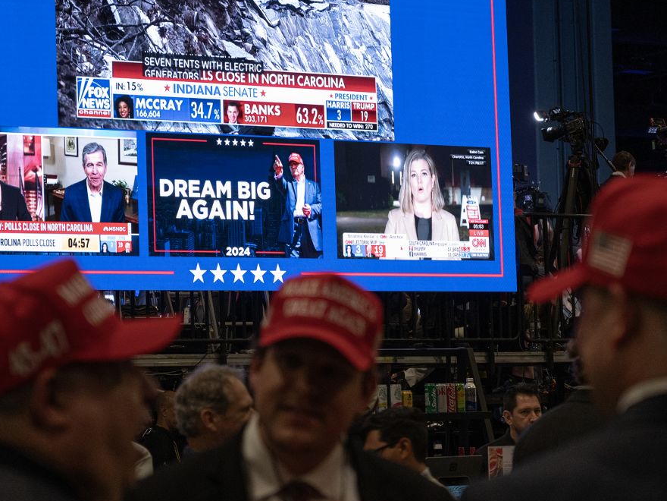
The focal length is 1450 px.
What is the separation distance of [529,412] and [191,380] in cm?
329

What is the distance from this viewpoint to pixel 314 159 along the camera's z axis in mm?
8980

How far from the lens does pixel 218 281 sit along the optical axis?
8.70m

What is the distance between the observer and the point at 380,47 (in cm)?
917

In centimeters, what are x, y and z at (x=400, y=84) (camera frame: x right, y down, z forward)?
(43, -106, 920)

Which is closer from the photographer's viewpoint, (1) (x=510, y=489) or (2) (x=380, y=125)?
(1) (x=510, y=489)

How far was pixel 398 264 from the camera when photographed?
9.07m

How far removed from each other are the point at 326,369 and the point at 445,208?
7.10m

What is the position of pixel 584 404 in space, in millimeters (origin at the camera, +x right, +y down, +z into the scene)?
(564, 346, 3255)

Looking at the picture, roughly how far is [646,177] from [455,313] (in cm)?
909

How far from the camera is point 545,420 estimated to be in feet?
10.8

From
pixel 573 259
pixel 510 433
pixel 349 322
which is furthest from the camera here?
pixel 573 259

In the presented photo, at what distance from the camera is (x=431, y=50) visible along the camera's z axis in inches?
366

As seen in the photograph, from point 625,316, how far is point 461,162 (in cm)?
779

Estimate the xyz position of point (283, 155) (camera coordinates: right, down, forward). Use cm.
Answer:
(-31, -59, 890)

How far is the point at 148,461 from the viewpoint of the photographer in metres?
5.68

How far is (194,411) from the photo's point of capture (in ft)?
15.5

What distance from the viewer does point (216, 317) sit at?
32.5 ft

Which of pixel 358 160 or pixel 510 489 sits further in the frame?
pixel 358 160

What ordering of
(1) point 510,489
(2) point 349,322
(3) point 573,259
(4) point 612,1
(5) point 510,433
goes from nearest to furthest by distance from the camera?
1. (1) point 510,489
2. (2) point 349,322
3. (5) point 510,433
4. (3) point 573,259
5. (4) point 612,1

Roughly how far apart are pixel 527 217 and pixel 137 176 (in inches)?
112

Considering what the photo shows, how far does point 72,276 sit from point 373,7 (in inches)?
304

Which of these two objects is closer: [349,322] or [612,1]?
[349,322]
